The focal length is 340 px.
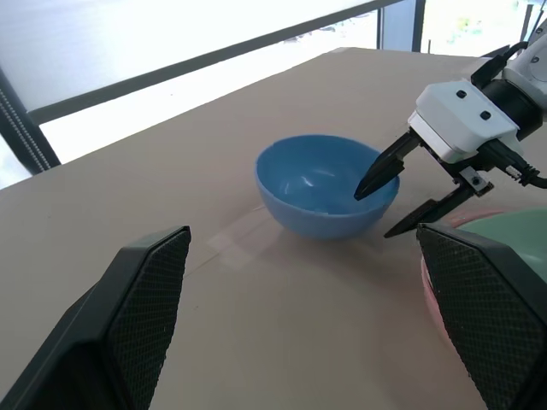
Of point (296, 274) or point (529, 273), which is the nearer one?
point (529, 273)

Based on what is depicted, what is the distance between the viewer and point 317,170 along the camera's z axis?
0.377 metres

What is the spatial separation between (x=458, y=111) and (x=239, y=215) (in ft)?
0.785

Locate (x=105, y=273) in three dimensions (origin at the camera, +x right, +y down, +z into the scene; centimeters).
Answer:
(-3.6, 1.4, 7.1)

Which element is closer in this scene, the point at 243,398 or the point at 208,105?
the point at 243,398

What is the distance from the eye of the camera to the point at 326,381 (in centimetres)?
21.8

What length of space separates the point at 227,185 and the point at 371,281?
8.96 inches

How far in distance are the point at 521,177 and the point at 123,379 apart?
235 millimetres

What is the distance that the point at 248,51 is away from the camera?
3.028ft

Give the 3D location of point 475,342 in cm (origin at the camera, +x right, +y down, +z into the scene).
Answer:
(4.5, 3.0, 7.4)

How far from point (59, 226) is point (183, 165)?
18.1 cm

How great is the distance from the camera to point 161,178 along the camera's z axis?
1.579 ft

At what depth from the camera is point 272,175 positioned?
1.186 ft

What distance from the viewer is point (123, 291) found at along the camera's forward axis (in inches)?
2.53

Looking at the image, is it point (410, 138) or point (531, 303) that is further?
point (410, 138)

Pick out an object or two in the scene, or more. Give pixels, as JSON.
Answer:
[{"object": "pink bowl", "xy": [435, 309]}]

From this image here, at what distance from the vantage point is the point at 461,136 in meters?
0.205

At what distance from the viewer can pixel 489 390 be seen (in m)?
0.069
